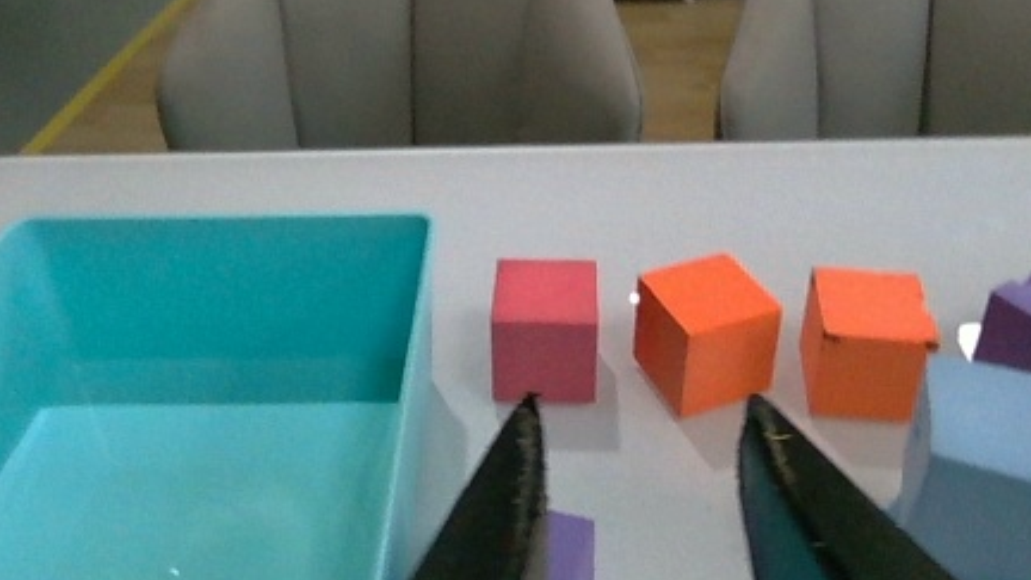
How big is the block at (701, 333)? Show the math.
True span: about 8.7 cm
Edges: (636, 353), (781, 311)
Apparent span = sqrt((781 - 636)^2 + (353 - 311)^2) = 151 px
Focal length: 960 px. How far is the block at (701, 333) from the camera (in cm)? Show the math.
Distance from the camera = focal length * true span / apparent span = 960 * 8.7 / 151 = 55.3 cm
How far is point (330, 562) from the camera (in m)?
0.452
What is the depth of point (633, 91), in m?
0.895
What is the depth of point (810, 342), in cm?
53.3
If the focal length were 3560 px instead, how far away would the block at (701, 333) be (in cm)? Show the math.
Distance from the camera = focal length * true span / apparent span = 3560 * 8.7 / 151 = 205.1 cm
